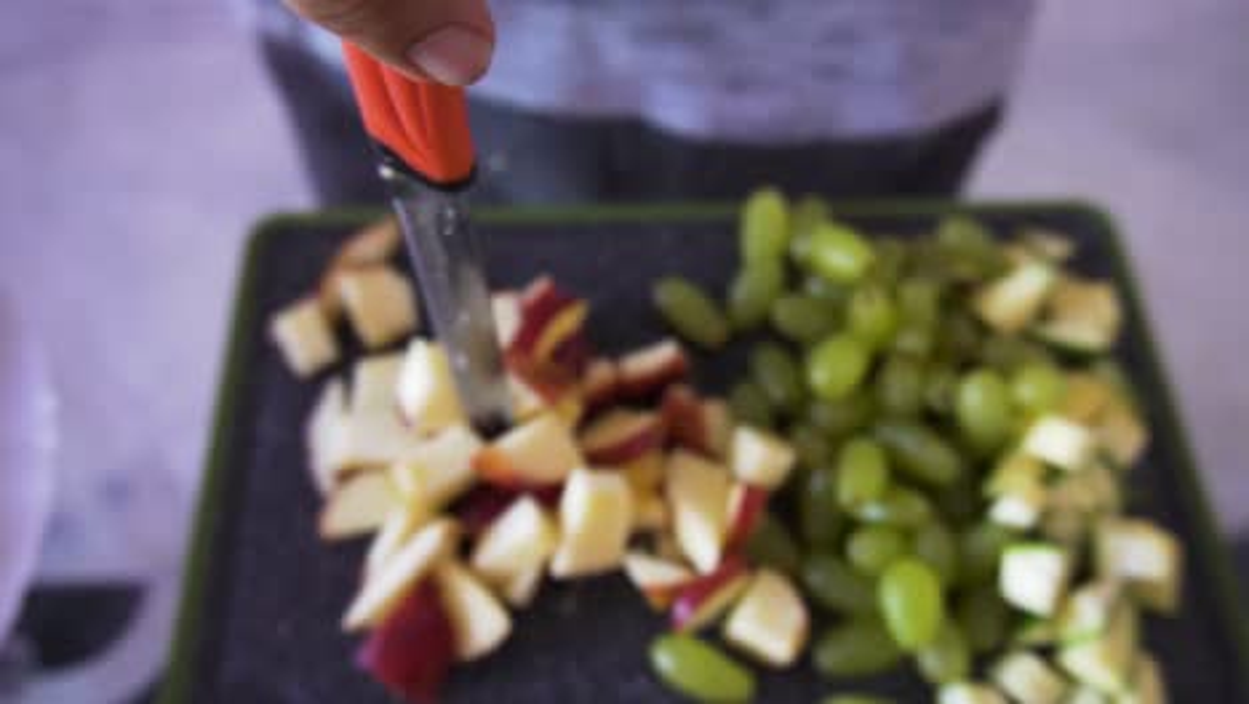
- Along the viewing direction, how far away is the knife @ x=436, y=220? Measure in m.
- 0.405 meters.
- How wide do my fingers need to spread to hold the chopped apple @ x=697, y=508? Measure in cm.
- 1.6 centimeters.
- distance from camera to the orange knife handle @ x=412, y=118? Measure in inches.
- 14.5 inches.
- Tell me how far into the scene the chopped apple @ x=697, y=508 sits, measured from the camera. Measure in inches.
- 18.1 inches.
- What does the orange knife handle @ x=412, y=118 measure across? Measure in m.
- 0.020 meters.
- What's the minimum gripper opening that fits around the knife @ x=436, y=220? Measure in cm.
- 1.7 centimeters.
